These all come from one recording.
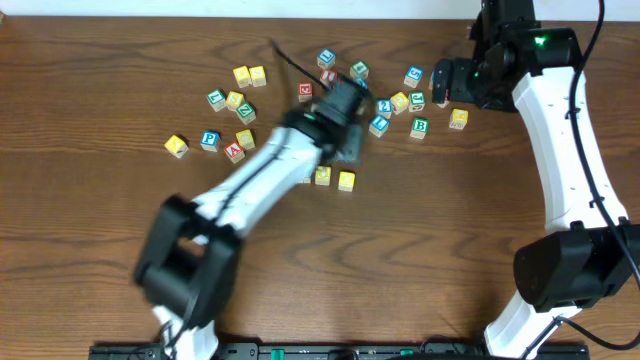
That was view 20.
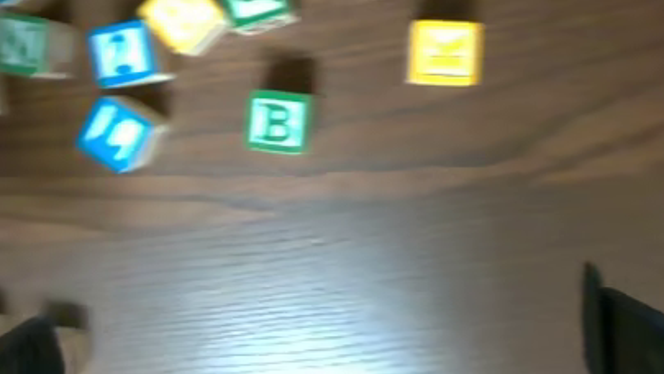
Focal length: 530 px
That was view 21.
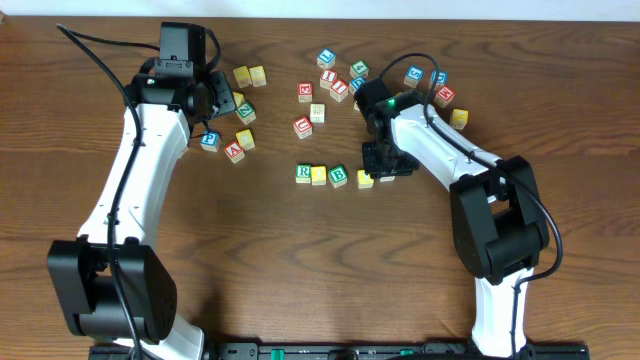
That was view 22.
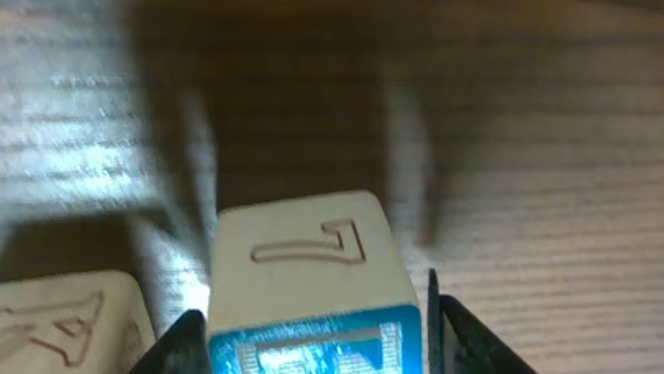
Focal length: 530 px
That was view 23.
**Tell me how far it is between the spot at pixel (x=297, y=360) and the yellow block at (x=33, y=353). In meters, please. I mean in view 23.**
0.043 meters

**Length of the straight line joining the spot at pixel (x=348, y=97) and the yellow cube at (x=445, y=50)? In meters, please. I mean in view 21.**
roughly 0.061 meters

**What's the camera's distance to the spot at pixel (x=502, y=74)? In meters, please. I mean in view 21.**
I'd say 0.288 meters.

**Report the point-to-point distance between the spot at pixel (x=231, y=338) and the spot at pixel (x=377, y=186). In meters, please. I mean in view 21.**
Somewhere around 0.126 meters.

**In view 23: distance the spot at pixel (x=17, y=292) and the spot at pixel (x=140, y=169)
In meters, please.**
They're about 0.034 meters apart.

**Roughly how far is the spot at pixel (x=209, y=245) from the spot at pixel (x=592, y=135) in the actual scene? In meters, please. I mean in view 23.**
That's roughly 0.075 meters.

